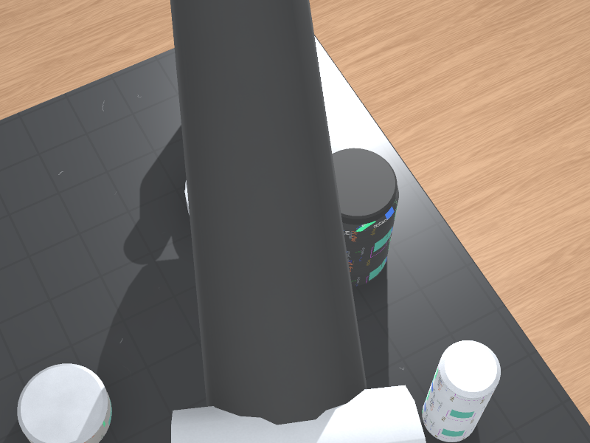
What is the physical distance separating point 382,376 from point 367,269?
108 mm

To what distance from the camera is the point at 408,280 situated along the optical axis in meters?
1.08

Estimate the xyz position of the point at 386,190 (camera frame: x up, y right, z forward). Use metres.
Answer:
(0.029, 0.085, 0.962)

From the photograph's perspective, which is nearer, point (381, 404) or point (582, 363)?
point (381, 404)

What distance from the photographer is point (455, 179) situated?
218.5cm

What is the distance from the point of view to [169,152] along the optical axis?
3.780 ft

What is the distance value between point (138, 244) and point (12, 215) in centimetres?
14.1

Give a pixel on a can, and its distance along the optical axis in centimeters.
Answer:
(64, 406), 97.2 centimeters

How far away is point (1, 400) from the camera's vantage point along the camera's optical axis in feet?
3.32

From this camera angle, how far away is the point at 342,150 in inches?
38.69

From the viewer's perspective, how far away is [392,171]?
38.28 inches

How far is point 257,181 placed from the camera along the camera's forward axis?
40.9cm

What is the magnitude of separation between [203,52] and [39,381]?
0.62 meters

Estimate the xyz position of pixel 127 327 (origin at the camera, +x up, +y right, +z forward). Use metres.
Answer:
(-0.107, -0.170, 1.050)

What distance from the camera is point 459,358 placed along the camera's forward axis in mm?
895

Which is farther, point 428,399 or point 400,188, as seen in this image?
point 400,188

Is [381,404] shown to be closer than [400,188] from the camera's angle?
Yes

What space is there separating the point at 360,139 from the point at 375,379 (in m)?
0.28
